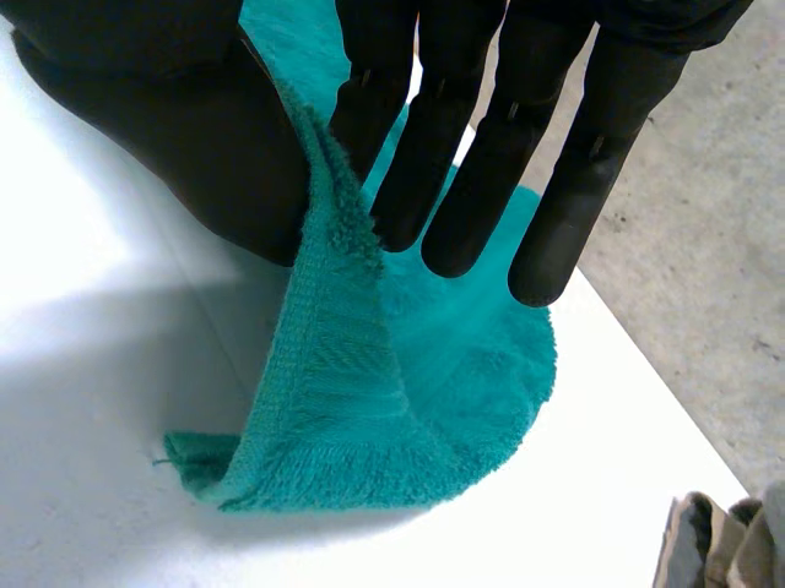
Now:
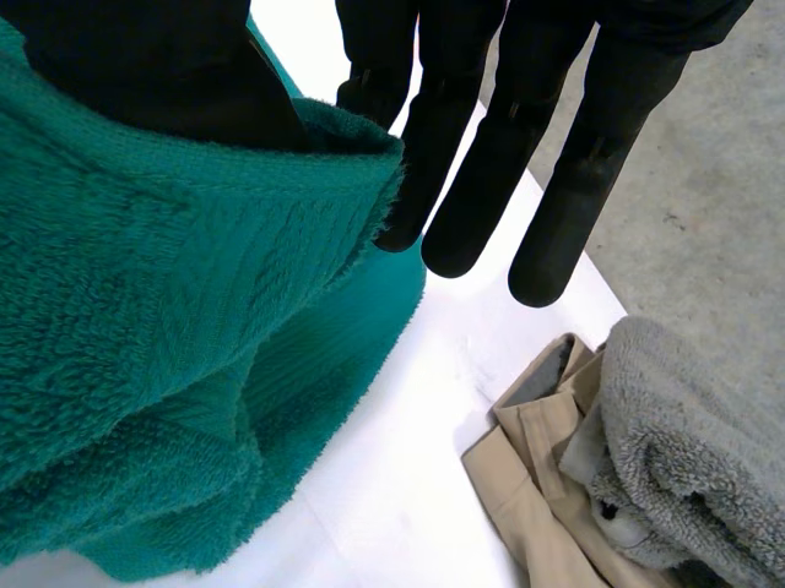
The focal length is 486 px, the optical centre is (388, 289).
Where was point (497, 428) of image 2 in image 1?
out of view
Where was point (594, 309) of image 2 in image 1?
[689, 450]
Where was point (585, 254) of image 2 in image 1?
[661, 381]
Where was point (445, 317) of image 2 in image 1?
[571, 479]
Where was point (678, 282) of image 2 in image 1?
[777, 418]
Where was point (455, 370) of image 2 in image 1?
[598, 557]
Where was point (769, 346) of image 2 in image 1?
out of view
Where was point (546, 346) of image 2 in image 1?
[668, 507]
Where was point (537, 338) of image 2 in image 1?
[658, 497]
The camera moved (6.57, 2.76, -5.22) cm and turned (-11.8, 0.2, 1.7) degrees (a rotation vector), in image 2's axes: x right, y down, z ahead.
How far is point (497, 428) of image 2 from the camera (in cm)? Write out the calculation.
Same point in image 1: out of view, so can't triangulate
Estimated depth ≈ 29.8 cm
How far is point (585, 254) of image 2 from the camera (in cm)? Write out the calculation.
Same point in image 1: (661, 381)
Lens distortion: small
Without the rotation = (661, 381) rotated by (11.8, -0.2, -1.7) degrees = (656, 272)
Parallax in x = 656 − 585 = 71 px
Pixels from centre = 656 − 388 = 268 px
Depth = (focal length × move right − pixels from centre × move ahead) ÷ parallax = (486 × 6.57 − 268 × (-5.22)) ÷ 71 = (3193.02 − (-1398.96)) ÷ 71 = 4591.98 ÷ 71 = 64.7 cm
